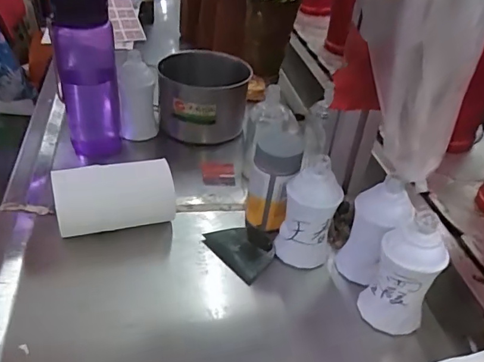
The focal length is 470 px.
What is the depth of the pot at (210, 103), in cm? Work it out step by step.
Edges: (204, 50), (204, 146)
Actual size ≈ 14.5 cm
Size in pixels = 146 − 50 = 96 px
Depth = focal length × actual size ÷ size in pixels = 470 × 14.5 ÷ 96 = 71.0 cm
